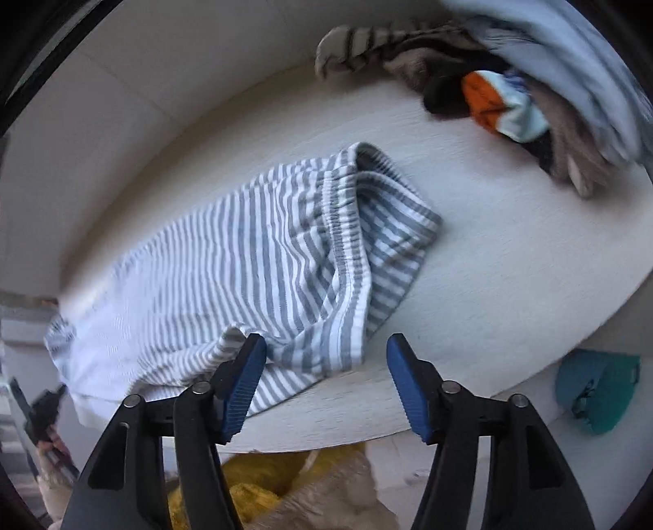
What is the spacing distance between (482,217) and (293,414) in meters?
0.19

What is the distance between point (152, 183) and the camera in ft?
0.82

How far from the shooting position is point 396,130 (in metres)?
0.17

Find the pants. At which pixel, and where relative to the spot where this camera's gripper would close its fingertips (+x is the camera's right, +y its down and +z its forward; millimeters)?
(351,212), offset (13, -71, 5)

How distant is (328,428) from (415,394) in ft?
0.34

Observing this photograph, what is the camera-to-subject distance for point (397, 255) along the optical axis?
0.15 metres

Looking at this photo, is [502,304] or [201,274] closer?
[502,304]

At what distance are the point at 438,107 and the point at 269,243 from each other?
18.2 cm

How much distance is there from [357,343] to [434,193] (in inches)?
4.60

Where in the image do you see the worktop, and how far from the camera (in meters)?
(510,253), 0.138 meters

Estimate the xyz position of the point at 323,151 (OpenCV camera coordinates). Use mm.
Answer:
(-2, -103, 189)

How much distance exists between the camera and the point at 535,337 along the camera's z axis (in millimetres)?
123

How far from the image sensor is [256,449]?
0.16 meters

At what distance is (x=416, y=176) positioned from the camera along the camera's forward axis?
6.49 inches

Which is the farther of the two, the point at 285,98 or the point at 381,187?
the point at 285,98

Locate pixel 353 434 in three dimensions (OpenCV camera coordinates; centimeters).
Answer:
(1.9, 10.8, 14.6)

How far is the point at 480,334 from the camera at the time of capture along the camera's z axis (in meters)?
0.14

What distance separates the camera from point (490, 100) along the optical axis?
115 millimetres
